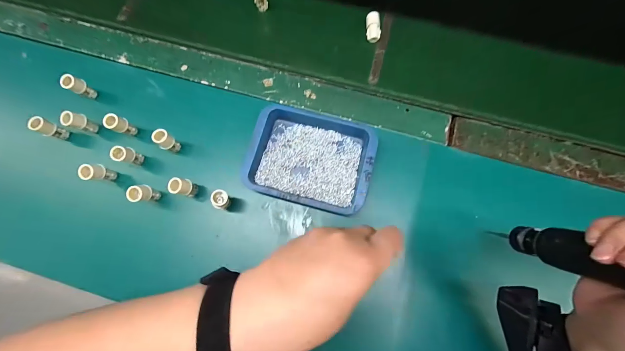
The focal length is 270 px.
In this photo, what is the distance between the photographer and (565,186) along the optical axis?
1.019 feet

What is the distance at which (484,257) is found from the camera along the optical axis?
0.33 meters

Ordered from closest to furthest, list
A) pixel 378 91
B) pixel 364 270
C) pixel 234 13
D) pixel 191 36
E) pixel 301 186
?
pixel 364 270, pixel 301 186, pixel 378 91, pixel 191 36, pixel 234 13

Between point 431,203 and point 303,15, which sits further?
point 303,15

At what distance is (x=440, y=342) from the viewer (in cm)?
32.2

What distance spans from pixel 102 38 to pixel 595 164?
0.72 m

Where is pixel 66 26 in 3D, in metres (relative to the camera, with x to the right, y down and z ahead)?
(-0.384, -0.233, 0.421)

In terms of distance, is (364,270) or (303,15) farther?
(303,15)

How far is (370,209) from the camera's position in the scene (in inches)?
14.18

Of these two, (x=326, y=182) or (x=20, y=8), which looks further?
(x=20, y=8)

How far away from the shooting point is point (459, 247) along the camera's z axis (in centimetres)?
33.8

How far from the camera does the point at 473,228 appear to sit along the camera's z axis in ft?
1.11

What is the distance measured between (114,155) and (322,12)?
39.6 cm

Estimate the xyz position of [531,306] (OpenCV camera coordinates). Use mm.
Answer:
(179, 107, 221)

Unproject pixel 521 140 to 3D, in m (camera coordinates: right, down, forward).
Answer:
(0.280, -0.047, 0.363)

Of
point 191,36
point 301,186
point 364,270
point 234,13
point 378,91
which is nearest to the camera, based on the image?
point 364,270

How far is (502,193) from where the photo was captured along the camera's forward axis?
0.34 m

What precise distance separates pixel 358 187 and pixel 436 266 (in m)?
0.14

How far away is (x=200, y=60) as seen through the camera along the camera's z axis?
0.40 m

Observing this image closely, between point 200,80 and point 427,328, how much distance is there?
450 mm

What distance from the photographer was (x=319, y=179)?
1.149 feet

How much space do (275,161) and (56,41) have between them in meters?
0.39

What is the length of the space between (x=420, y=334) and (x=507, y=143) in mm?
271
